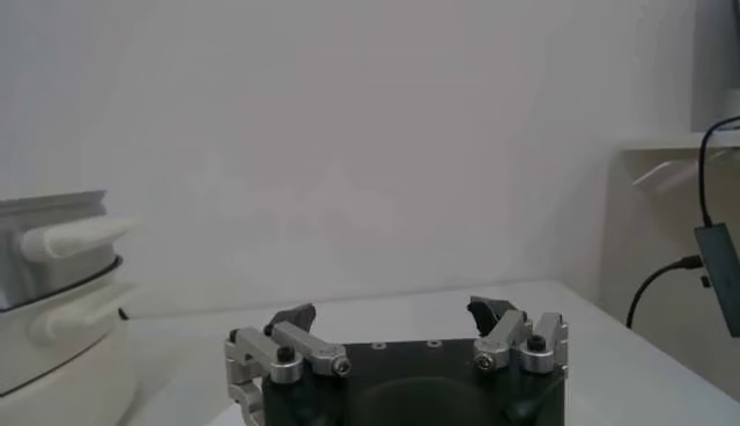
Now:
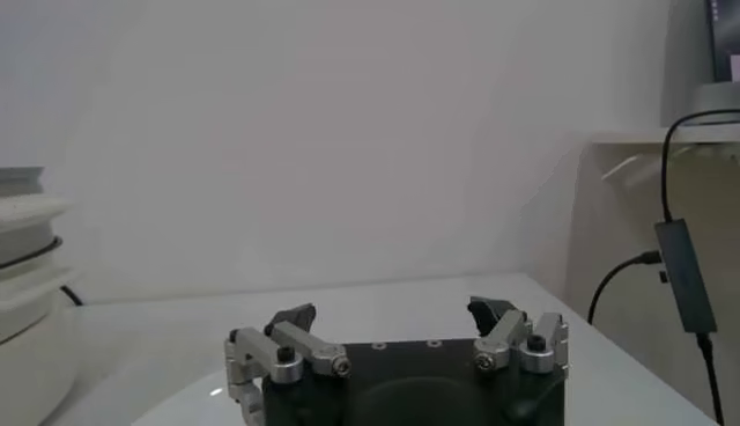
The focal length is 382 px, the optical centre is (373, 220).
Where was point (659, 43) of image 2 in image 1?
[686, 48]
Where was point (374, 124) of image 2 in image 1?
[404, 138]
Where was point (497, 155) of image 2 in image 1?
[526, 165]
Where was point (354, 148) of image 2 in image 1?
[385, 162]
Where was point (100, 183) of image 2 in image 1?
[143, 203]
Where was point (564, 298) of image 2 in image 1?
[600, 303]
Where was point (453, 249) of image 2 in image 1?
[484, 258]
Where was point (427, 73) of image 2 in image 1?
[454, 87]
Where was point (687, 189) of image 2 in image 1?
[723, 192]
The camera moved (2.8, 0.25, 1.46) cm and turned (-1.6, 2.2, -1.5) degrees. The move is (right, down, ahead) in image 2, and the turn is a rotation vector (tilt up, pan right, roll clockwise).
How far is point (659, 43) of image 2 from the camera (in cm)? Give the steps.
In image 1: (686, 48)
Lens distortion: small
Without the rotation = (686, 48) rotated by (1.6, -2.2, 1.5) degrees = (670, 48)
Disparity in x = 670 - 659 = 11 px
Pixels from centre = 670 - 373 = 297 px
Depth = (focal length * move right - pixels from centre * move ahead) / disparity = (382 * 2.8 - 297 * 1.46) / 11 = (1069.6 - 433.62) / 11 = 635.98 / 11 = 57.8 cm
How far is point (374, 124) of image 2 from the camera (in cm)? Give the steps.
In image 1: (404, 138)
Lens distortion: small
Without the rotation = (404, 138) rotated by (1.6, -2.2, 1.5) degrees = (392, 128)
Disparity in x = 392 - 374 = 18 px
Pixels from centre = 392 - 373 = 19 px
Depth = (focal length * move right - pixels from centre * move ahead) / disparity = (382 * 2.8 - 19 * 1.46) / 18 = (1069.6 - 27.74) / 18 = 1041.86 / 18 = 57.9 cm
